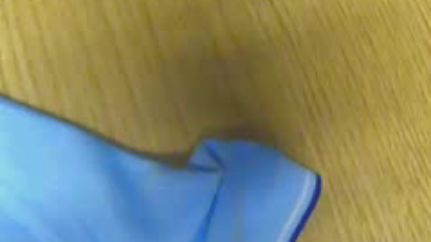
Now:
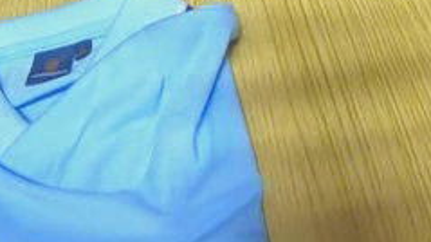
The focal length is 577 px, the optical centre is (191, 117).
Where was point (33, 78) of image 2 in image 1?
out of view
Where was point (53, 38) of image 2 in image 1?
out of view
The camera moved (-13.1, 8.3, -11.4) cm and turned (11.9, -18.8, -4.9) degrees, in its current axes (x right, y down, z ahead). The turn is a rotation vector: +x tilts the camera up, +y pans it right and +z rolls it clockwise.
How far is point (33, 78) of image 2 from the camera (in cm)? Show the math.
Match in image 1: out of view, so can't triangulate
Depth: about 34.3 cm
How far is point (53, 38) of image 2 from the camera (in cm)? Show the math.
Match in image 1: out of view, so can't triangulate
Depth: about 35.7 cm
